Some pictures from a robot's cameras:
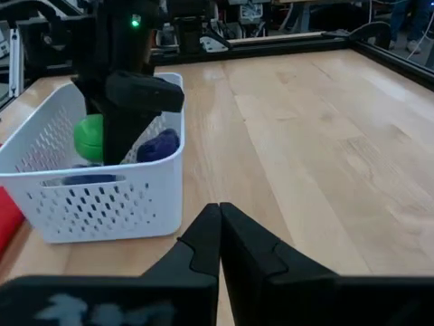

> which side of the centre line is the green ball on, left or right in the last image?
Left
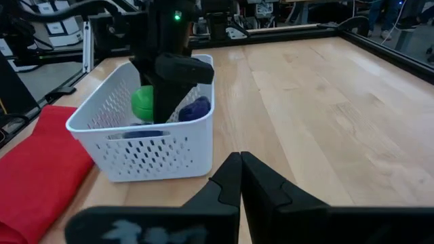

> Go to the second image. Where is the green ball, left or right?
Left
